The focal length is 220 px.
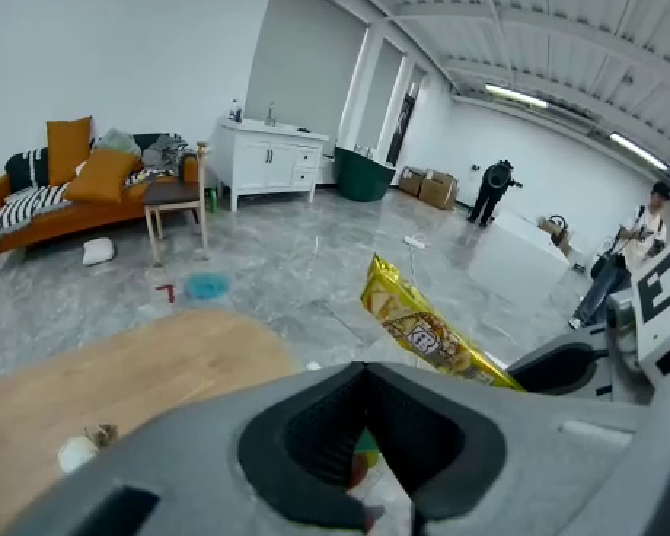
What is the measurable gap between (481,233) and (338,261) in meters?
2.866

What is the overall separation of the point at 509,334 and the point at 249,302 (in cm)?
168.1

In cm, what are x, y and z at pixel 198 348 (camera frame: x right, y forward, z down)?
(-28.2, 41.6, 16.7)

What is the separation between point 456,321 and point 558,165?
15.810 feet

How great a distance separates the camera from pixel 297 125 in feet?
7.921

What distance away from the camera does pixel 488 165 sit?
4.014m

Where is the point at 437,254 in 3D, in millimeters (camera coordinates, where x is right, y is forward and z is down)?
(1043, 2089, -135)

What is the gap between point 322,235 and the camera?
6.277 feet

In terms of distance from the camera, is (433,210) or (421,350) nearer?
(421,350)

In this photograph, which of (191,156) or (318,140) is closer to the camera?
(191,156)

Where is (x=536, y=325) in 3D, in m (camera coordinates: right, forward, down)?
(1.643, 1.364, 0.513)

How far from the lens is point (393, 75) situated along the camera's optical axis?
2.857 metres

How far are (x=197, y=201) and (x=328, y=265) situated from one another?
0.908 meters

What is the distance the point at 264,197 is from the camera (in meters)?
2.402

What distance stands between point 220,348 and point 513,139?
587.8cm

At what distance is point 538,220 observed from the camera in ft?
11.742

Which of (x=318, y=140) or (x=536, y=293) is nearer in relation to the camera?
(x=536, y=293)

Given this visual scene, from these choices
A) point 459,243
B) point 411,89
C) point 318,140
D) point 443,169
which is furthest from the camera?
point 443,169

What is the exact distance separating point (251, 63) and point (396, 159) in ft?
11.340

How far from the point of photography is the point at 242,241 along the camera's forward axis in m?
1.592

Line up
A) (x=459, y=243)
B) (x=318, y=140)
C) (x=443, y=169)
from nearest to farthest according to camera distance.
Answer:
(x=318, y=140) < (x=459, y=243) < (x=443, y=169)

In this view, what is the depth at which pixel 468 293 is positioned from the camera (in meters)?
1.588

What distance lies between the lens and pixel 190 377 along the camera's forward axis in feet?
1.190
